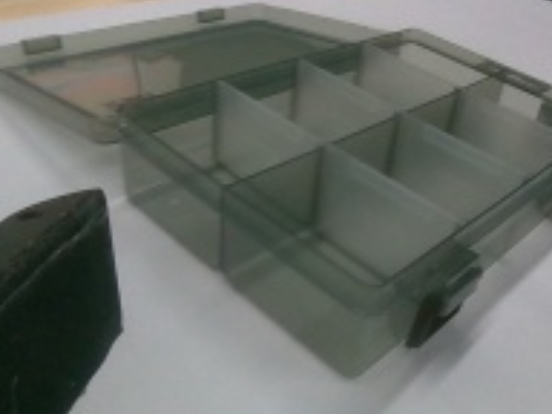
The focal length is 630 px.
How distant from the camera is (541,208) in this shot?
0.840ft

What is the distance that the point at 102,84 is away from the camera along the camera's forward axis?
33.7 cm

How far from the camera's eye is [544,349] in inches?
8.39

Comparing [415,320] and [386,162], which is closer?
[415,320]

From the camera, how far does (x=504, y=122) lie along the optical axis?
27.9 centimetres

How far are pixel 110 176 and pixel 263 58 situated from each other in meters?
0.148

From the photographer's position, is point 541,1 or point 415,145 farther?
point 541,1

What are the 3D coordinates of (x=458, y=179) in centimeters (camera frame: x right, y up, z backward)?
(7.6, 1.1, -25.2)

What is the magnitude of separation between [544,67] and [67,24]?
33.0 centimetres

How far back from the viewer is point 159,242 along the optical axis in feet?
0.804

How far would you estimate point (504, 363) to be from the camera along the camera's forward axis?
207 mm

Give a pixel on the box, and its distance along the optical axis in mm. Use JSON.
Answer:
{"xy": [366, 182], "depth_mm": 224}

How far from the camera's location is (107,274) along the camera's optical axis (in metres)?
0.085

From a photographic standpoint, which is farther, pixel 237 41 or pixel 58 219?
pixel 237 41

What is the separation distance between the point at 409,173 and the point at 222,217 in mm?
101

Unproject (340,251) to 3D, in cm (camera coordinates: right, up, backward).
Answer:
(2.6, -1.7, -24.8)

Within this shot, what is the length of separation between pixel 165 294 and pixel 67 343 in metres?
0.147

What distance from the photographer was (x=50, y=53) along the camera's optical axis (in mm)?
360
